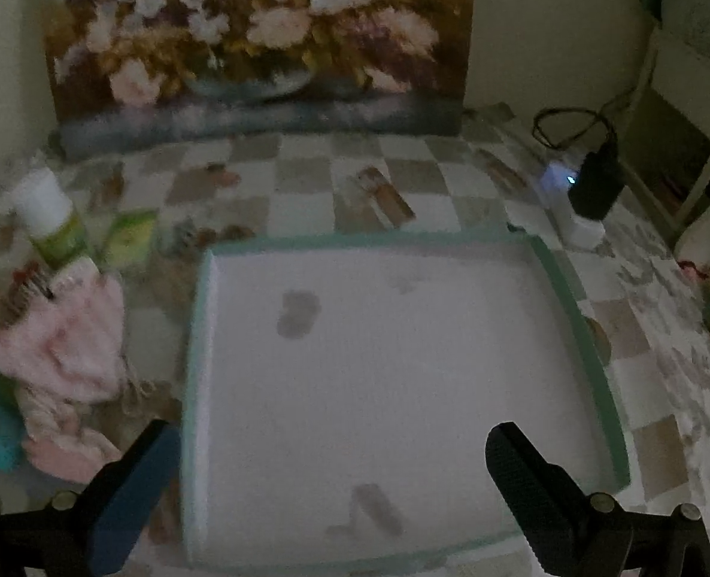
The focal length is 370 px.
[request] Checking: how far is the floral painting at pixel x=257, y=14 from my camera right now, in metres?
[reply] Looks like 0.352 metres.
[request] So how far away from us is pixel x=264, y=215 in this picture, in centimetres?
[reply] Close to 34.9 centimetres.
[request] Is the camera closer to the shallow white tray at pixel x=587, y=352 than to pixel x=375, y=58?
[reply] yes
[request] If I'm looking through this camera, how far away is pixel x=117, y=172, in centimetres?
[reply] The camera is 40.4 centimetres from pixel x=117, y=172.
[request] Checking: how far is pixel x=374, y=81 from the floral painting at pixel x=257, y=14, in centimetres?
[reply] 17.5 centimetres or so.
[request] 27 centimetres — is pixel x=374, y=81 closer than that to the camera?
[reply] no
